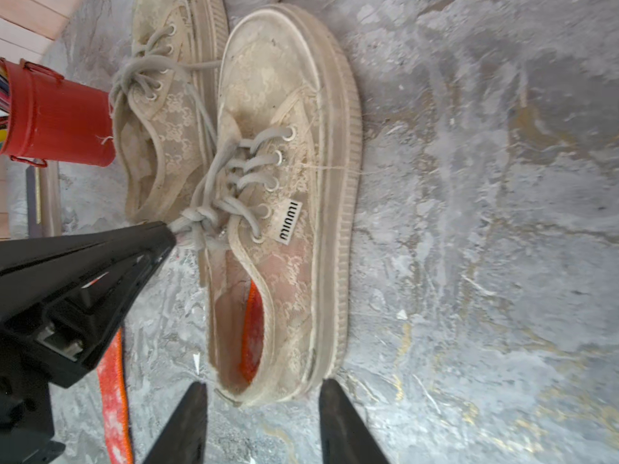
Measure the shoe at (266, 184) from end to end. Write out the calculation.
Real size ≈ 22.6 cm
Endpoints: (249, 404), (280, 4)
Size in pixels = √((280 − 249)² + (404 − 4)²) = 401 px
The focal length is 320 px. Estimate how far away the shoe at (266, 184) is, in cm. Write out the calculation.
Depth = focal length × real size ÷ size in pixels = 320 × 22.6 ÷ 401 = 18.0 cm
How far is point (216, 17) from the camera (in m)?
0.281
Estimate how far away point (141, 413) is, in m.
0.380
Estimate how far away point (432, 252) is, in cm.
19.2
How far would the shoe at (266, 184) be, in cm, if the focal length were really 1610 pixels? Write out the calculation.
Depth = focal length × real size ÷ size in pixels = 1610 × 22.6 ÷ 401 = 90.7 cm
